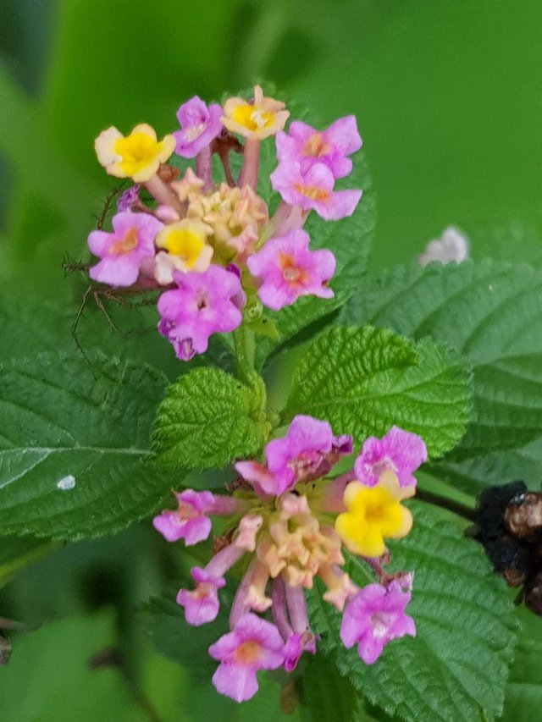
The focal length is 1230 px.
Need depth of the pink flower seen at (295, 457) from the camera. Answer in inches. The camera is 4 inches from the pink flower seen at (295, 457).
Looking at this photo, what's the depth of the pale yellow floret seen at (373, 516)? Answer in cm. Estimated at 11 centimeters.
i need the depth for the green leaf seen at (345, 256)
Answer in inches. Somewhere near 5 inches.
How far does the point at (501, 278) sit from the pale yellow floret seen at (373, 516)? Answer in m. approx 0.04 meters
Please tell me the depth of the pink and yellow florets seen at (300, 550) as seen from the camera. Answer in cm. Its depth is about 11 centimeters.
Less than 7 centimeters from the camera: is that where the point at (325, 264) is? No.
